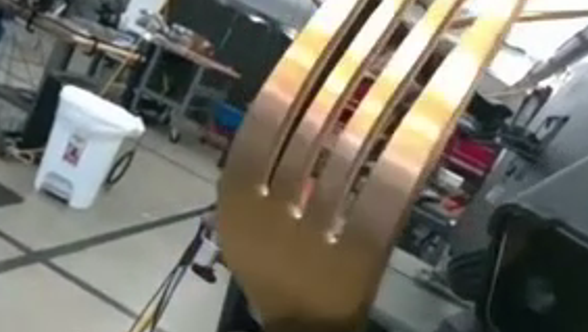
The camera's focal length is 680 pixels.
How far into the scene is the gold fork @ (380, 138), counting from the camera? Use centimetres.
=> Roughly 10.8 centimeters
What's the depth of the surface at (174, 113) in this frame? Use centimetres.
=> Roughly 528.2 centimeters
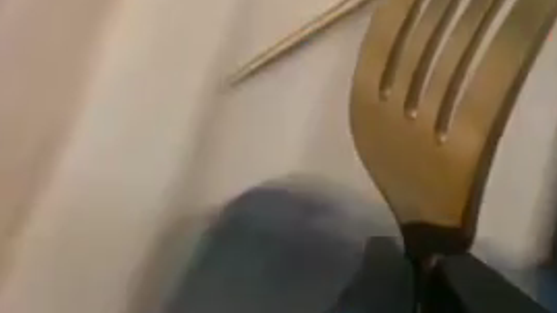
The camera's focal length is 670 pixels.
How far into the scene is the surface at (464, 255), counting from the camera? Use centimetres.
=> Roughly 9.6 centimeters
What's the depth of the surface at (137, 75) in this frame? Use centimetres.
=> Roughly 25.9 centimeters
